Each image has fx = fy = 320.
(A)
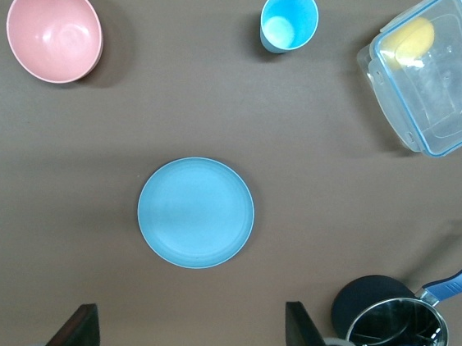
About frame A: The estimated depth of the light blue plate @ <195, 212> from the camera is 557 mm.
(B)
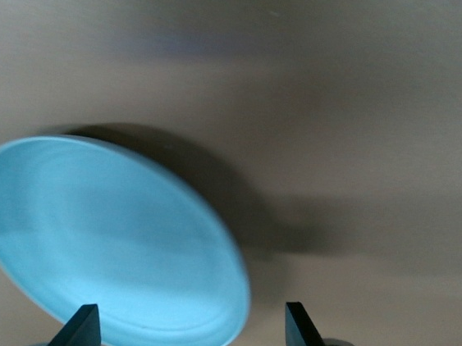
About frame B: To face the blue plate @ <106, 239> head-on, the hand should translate 65 mm to the left and 18 mm up.
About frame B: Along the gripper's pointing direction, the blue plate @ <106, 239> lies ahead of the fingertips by 64 mm.
